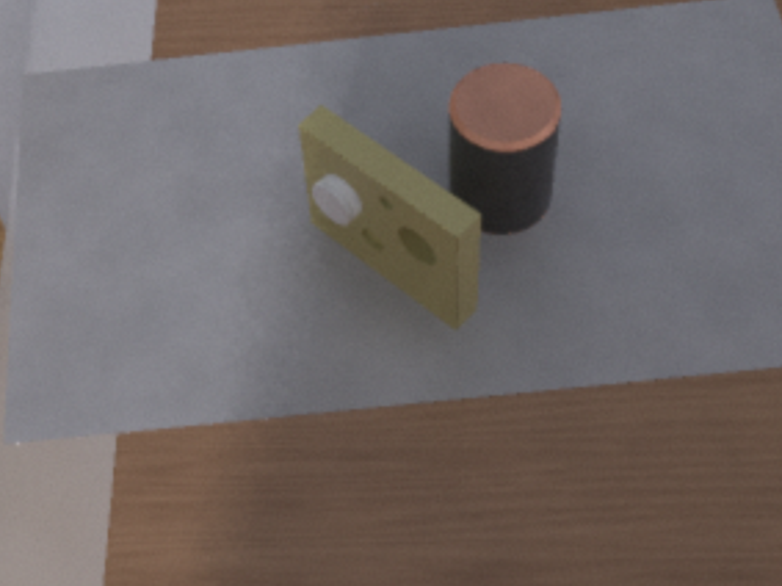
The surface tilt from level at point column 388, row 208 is 89°.
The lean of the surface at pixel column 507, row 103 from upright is 90°.
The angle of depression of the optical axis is 60°.
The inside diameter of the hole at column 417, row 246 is 3.3 centimeters.
